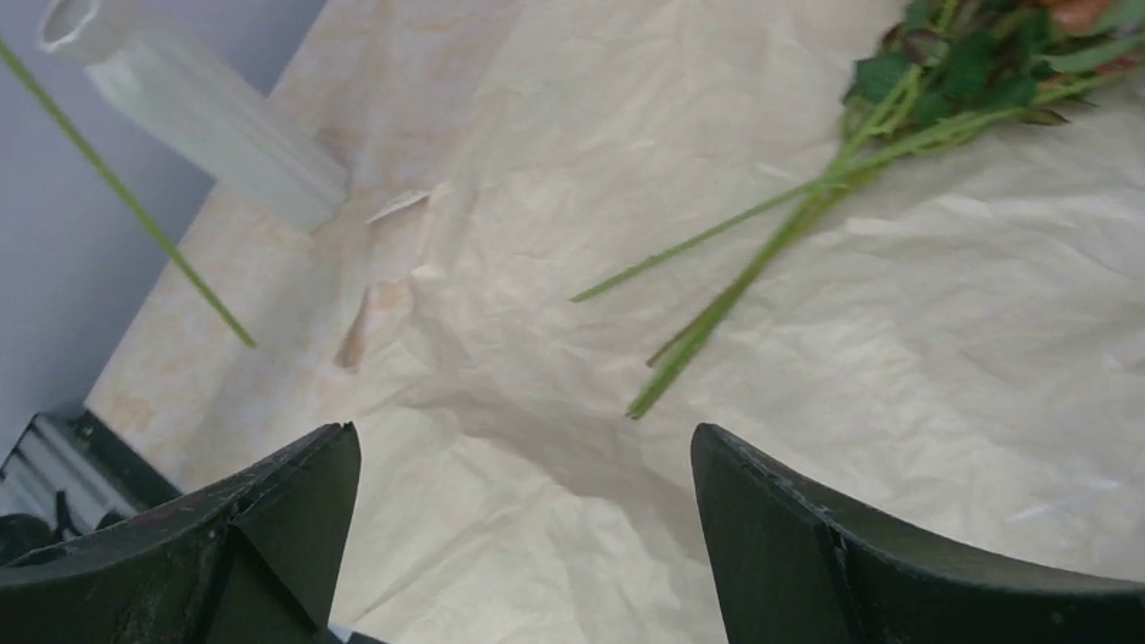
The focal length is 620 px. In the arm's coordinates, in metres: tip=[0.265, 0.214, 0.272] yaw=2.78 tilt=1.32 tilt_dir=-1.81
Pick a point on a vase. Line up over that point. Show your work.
Vase: pixel (161, 78)
Going straight down, the gripper lands at: (702, 550)
Offset right in the picture ≈ -0.313 m
Offset up in the picture ≈ 0.313 m
Picture right, in the arm's axes = (cos(yaw), sin(yaw)) = (cos(2.78), sin(2.78)) = (-0.935, 0.354)
Picture up, in the arm's axes = (-sin(yaw), cos(yaw)) = (-0.354, -0.935)
Move = offset right × picture right + offset up × picture up = -0.313 × (-0.935, 0.354) + 0.313 × (-0.354, -0.935) = (0.182, -0.403) m
New position = tip + move = (0.265, 0.214) + (0.182, -0.403) = (0.447, -0.189) m
Distance to move = √(0.182² + (-0.403)²) = 0.442 m
Lined up to begin with (within 0.02 m)? 0.442 ≥ 0.02, so no
